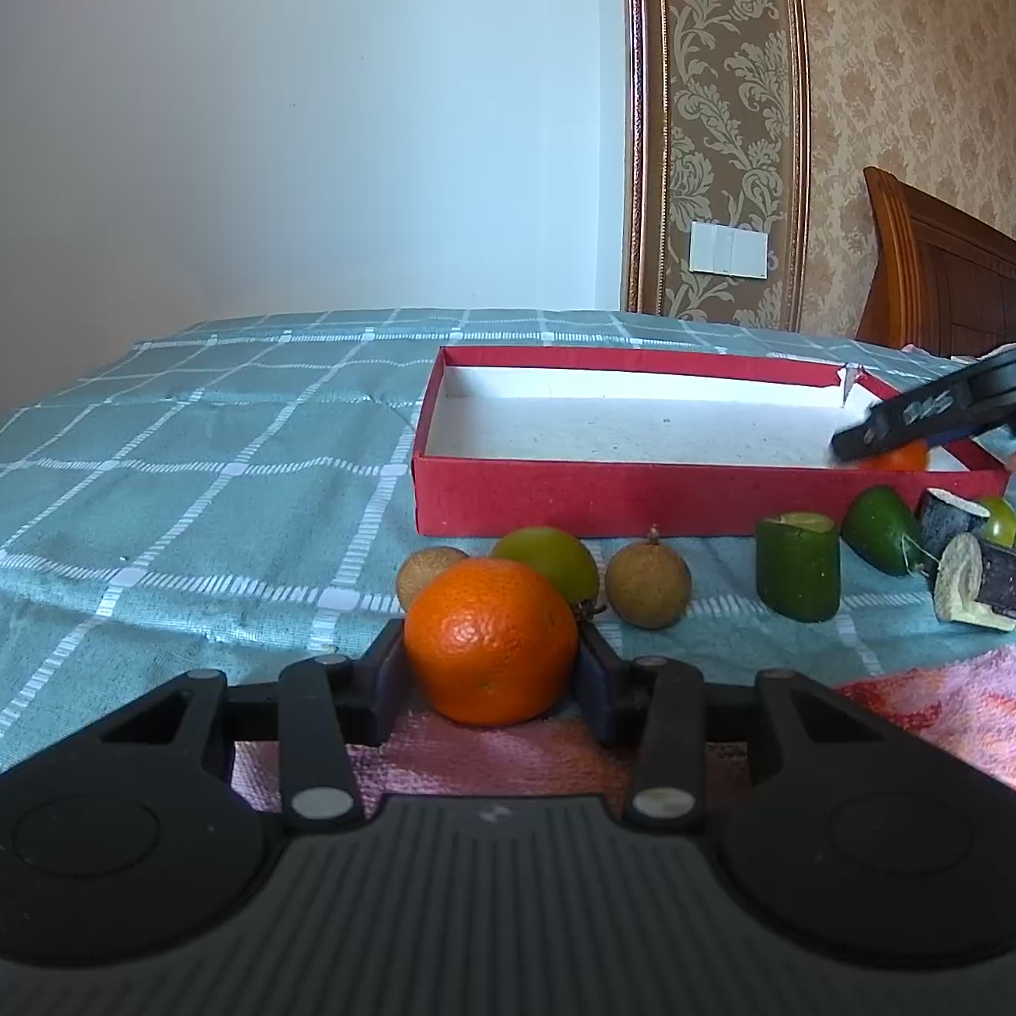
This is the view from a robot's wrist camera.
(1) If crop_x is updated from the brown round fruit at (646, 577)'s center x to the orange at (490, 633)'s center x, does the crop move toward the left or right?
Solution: Left.
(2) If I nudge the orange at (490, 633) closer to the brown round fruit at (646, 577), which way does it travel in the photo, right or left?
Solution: Right.
